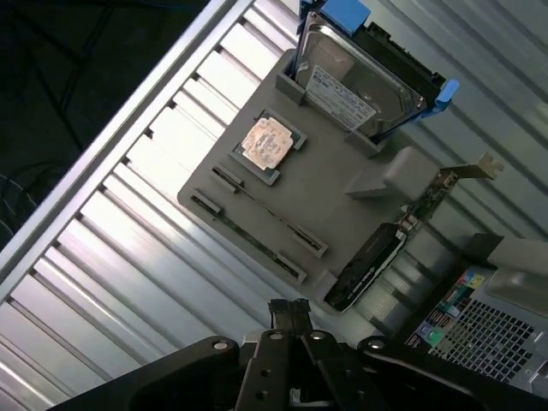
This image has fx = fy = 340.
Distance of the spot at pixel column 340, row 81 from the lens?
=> 26.2 centimetres
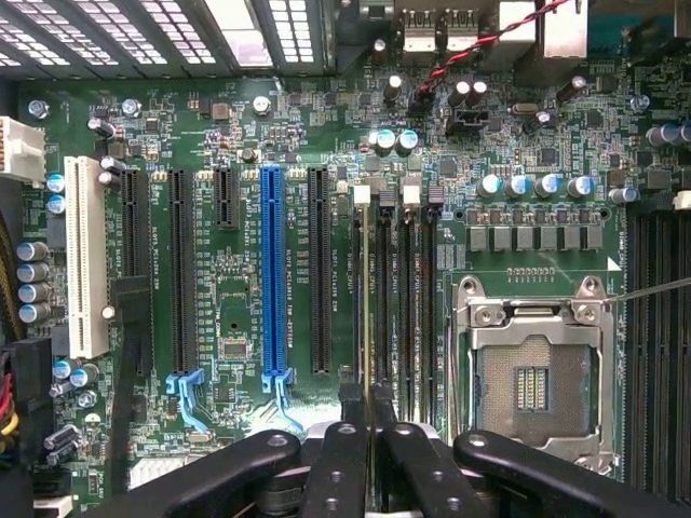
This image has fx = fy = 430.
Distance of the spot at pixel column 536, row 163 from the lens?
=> 19.2 centimetres
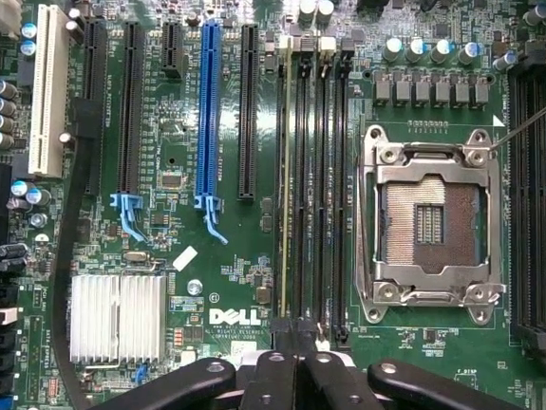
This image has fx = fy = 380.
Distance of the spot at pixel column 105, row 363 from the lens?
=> 18.5 centimetres
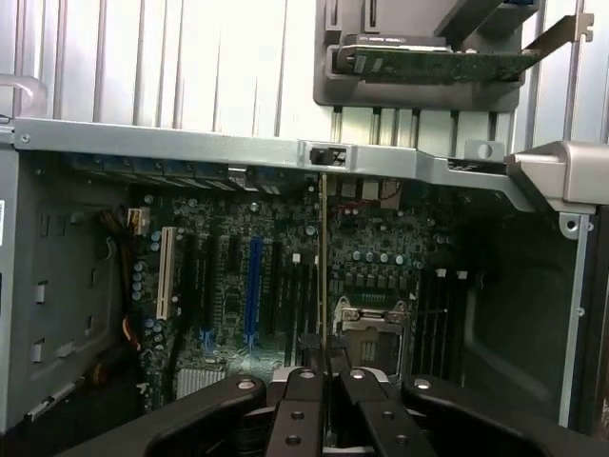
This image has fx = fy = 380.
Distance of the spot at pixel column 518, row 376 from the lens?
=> 27.1 centimetres
